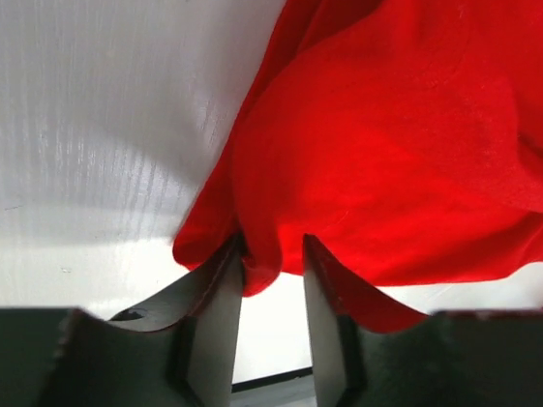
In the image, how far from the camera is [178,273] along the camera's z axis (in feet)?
0.574

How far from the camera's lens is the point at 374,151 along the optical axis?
13.0cm

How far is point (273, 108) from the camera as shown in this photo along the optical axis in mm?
104

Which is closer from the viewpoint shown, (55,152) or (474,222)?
(55,152)

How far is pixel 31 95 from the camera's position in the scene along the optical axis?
8.7cm

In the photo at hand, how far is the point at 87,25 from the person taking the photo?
0.259 feet

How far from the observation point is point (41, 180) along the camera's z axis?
108 mm

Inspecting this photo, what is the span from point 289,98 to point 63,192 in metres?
0.073

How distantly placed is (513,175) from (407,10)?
0.088 meters

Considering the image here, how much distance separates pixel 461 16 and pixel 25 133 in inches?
4.30

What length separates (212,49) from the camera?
0.092 m

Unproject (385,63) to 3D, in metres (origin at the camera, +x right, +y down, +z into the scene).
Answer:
(0.028, -0.035, 0.095)

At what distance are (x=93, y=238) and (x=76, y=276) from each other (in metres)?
0.027

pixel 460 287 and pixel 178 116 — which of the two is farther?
pixel 460 287

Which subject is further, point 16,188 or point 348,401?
point 16,188

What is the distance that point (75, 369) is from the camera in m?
0.038

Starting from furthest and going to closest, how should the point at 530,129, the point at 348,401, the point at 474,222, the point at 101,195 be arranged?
the point at 474,222
the point at 530,129
the point at 101,195
the point at 348,401

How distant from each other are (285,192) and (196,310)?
2.45 inches

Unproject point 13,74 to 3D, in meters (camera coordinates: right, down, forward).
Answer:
(-0.057, -0.028, 0.082)

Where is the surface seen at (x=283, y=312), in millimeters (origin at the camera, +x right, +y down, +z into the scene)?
(7, 74, 258)

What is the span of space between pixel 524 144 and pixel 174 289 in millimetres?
146

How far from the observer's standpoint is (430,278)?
0.217 meters

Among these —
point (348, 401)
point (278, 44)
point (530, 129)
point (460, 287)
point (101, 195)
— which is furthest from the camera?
point (460, 287)
